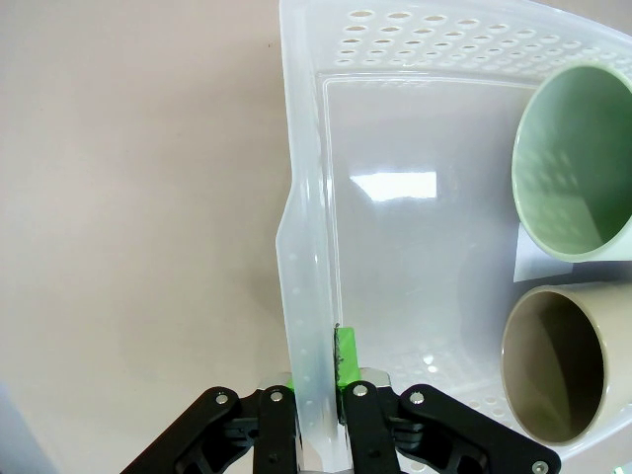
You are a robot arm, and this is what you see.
[INFO] viewer distance to the spot at pixel (375, 117): 17.5 centimetres
[INFO] the spot at pixel (38, 372) or the spot at pixel (412, 335) in front: The spot at pixel (412, 335)
[INFO] depth of the spot at pixel (213, 101): 17.8 centimetres
